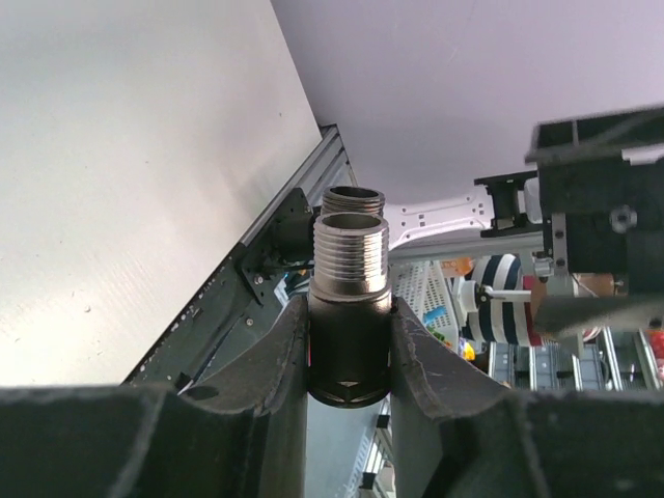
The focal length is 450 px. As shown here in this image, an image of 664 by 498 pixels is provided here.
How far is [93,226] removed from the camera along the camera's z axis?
1.290ft

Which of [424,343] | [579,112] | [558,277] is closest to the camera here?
[424,343]

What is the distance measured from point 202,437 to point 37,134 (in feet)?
1.294

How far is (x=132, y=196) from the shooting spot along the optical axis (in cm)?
43.0

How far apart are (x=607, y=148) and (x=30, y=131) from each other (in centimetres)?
40.8

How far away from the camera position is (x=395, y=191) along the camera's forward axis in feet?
2.932

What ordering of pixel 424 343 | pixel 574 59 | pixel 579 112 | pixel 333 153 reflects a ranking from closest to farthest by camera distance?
pixel 424 343 < pixel 574 59 < pixel 579 112 < pixel 333 153

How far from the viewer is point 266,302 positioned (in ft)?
1.947

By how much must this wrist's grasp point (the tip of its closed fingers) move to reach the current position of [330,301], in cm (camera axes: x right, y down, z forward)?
(-0.7, -0.5, -3.4)

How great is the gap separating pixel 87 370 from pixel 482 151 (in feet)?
2.248

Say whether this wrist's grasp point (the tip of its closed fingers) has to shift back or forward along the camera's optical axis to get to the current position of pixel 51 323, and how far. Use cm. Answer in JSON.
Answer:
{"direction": "forward", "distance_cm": 20.4}

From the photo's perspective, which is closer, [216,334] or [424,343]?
[424,343]

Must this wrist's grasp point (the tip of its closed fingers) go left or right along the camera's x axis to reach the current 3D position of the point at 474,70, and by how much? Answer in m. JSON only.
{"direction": "right", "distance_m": 0.225}

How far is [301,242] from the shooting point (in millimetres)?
584

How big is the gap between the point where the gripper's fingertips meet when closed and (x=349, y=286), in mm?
35

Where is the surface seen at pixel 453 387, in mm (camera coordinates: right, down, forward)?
(20, 23, 73)

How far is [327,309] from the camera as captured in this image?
11.6 centimetres

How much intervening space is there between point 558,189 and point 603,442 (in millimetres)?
290

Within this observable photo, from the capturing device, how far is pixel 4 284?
1.073ft

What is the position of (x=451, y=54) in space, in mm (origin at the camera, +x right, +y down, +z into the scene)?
(193, -313, 706)

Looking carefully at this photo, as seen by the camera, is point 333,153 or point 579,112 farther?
point 333,153

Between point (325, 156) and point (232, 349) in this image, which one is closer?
point (232, 349)

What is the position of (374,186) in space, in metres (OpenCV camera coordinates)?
(0.086, -0.127, 0.902)

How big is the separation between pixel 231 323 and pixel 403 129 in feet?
1.576

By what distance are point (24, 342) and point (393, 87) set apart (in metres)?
0.647

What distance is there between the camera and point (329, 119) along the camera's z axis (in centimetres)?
84.1

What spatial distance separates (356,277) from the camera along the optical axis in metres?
0.115
